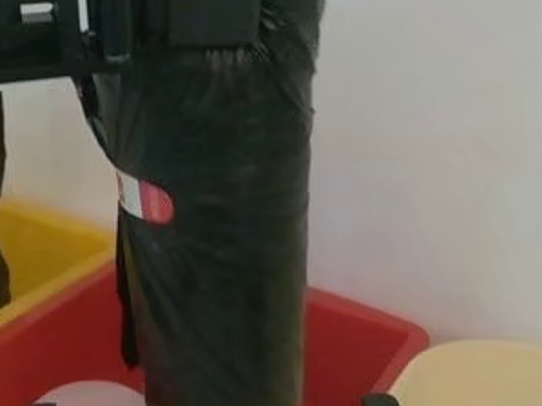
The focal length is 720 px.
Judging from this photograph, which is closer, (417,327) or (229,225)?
(229,225)

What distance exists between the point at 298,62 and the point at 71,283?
0.264 meters

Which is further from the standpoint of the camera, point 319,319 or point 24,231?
point 24,231

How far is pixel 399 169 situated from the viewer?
14.71 inches

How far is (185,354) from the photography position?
0.573 feet

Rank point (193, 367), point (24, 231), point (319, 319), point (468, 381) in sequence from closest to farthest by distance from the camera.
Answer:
point (193, 367) → point (468, 381) → point (319, 319) → point (24, 231)

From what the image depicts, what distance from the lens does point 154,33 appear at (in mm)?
143

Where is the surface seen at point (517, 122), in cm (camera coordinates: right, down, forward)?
(11.0, -3.6, 34.5)

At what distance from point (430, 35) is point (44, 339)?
239 millimetres

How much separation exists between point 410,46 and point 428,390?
0.163 metres

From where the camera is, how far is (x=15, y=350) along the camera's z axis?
0.334m

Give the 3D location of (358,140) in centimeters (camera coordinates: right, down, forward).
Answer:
(4.3, -3.1, 37.8)

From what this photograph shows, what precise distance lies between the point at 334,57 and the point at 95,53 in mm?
248

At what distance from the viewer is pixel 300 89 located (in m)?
0.157

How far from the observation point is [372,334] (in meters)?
0.375

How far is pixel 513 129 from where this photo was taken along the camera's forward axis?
34.6 cm

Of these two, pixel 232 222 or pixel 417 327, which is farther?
pixel 417 327

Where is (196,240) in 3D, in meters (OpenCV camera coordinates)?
(-0.017, 0.009, 0.162)

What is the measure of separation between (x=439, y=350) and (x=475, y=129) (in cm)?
10.5

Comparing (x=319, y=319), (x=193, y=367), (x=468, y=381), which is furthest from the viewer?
(x=319, y=319)

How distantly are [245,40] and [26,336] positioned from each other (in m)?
0.247

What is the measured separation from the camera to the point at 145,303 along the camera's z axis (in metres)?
0.176

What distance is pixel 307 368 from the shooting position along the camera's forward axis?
399mm
